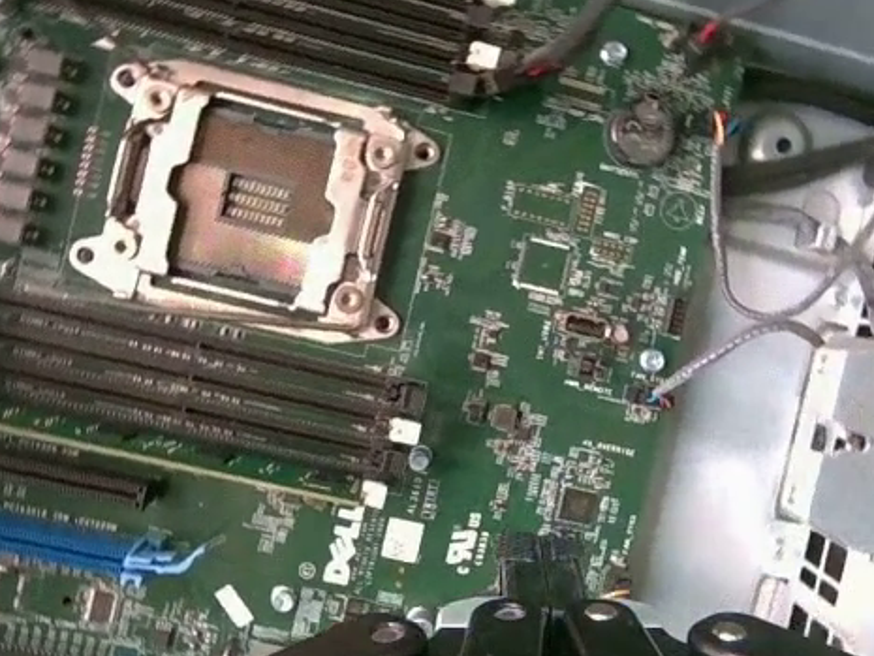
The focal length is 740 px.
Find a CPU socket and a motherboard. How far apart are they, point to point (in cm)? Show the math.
CPU socket: at (252, 188), depth ≈ 23.2 cm
Motherboard: at (290, 320), depth ≈ 22.9 cm
Gap in the image plane ≈ 4.3 cm
Depth gap = 23.2 - 22.9 = 0.3 cm
Distance = √(gap in the image plane² + depth gap²) = √(4.3² + 0.3²) = 4.3 cm
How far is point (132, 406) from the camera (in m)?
0.227
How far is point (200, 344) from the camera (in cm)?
22.8
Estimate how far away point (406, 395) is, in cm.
22.1
